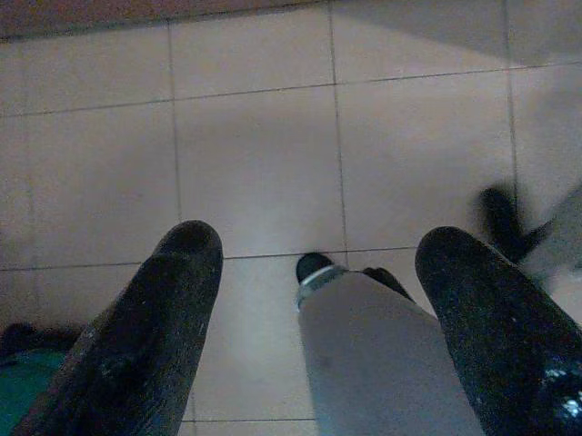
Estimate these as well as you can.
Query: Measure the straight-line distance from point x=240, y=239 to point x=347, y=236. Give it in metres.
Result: Approx. 0.184 meters.
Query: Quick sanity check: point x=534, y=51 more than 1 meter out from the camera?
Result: No.
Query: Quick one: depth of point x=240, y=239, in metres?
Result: Approx. 0.637 meters.
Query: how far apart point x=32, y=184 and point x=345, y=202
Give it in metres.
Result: Approx. 0.566 meters.
